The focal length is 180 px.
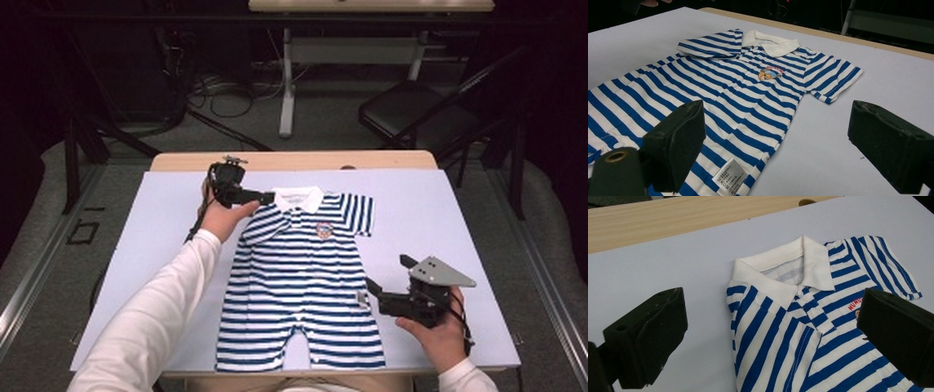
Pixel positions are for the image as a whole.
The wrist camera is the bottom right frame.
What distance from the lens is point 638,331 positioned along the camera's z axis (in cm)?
5.9

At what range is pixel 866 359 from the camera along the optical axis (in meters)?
0.193

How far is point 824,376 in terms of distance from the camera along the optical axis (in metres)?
0.177

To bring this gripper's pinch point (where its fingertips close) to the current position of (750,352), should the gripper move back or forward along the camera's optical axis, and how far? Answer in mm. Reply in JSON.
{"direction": "forward", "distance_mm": 39}

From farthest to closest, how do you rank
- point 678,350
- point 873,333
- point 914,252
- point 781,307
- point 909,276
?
1. point 914,252
2. point 909,276
3. point 781,307
4. point 678,350
5. point 873,333

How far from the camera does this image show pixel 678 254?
21.1 centimetres

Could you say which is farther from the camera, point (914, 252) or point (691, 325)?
point (914, 252)

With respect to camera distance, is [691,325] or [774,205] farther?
[774,205]

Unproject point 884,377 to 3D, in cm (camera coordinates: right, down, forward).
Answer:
(13.3, 9.0, 18.8)

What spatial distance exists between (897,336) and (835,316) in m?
0.145

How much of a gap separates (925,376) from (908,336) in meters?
0.013

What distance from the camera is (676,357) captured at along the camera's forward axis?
160 millimetres

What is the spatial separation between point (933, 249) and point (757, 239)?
0.323 m

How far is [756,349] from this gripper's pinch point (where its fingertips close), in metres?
0.064

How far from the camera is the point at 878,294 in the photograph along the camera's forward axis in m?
0.082

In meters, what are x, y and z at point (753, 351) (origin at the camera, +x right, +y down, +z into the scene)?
(-0.007, 0.049, 0.151)

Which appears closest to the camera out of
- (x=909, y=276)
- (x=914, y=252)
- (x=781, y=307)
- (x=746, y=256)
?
(x=781, y=307)

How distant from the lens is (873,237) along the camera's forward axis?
0.942ft

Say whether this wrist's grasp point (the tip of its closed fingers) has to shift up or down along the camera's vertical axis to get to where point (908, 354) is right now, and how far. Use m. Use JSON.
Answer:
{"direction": "down", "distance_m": 0.021}

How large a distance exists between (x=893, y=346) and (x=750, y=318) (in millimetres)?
114

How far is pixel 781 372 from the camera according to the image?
0.159 metres

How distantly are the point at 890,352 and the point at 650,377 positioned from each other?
0.313ft

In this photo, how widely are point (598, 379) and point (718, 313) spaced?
14.0cm

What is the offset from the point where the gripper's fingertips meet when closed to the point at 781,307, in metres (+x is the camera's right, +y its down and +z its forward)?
(0.012, 0.013, 0.080)

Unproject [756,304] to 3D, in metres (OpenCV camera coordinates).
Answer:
(-0.004, 0.011, 0.178)

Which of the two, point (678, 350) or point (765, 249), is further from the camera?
point (765, 249)

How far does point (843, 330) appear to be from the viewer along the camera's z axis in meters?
0.204
